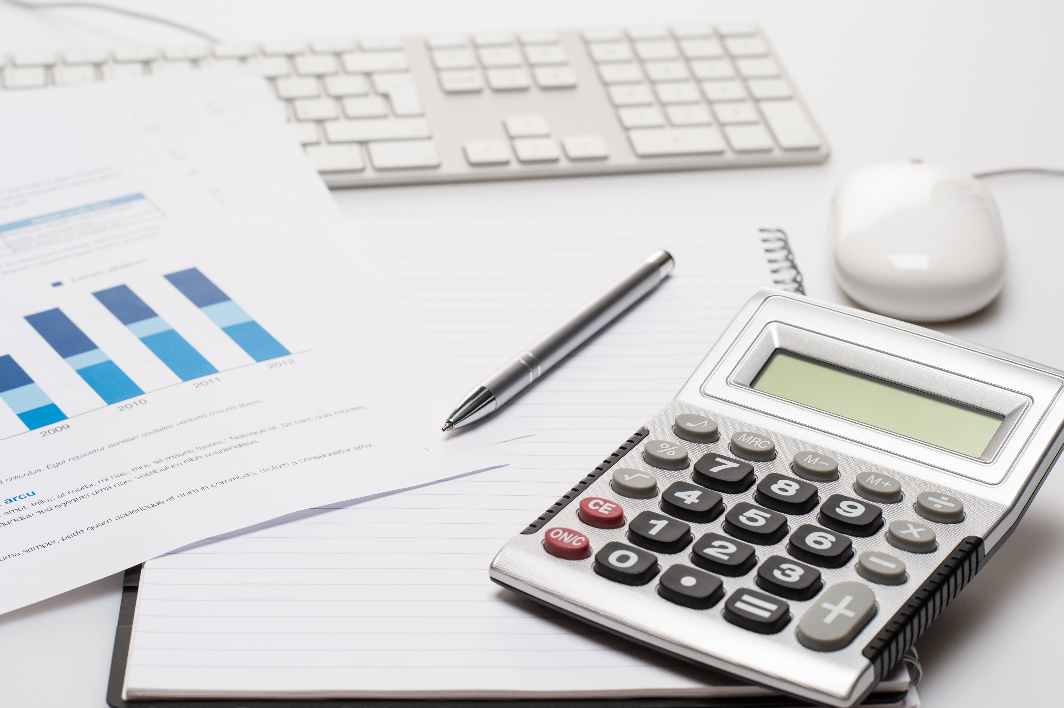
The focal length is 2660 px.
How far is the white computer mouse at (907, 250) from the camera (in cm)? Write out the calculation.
Opposite edges: (831, 240), (1005, 241)
True span parallel to the image plane: about 5.4 cm
Span in the image = sqrt((1005 - 831)^2 + (241 - 240)^2) = 174 px
Depth = focal length * true span / span in the image = 2660 * 5.4 / 174 = 82.6 cm
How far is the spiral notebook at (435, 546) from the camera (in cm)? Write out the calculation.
Opposite edges: (124, 687), (758, 692)
True span parallel to the image plane: about 18.0 cm
Span in the image = sqrt((758 - 124)^2 + (692 - 687)^2) = 634 px
Depth = focal length * true span / span in the image = 2660 * 18.0 / 634 = 75.5 cm
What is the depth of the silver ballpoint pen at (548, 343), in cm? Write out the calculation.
Opposite edges: (443, 429), (672, 256)
True span parallel to the image plane: about 8.8 cm
Span in the image = sqrt((672 - 443)^2 + (429 - 256)^2) = 287 px
Depth = focal length * true span / span in the image = 2660 * 8.8 / 287 = 81.6 cm
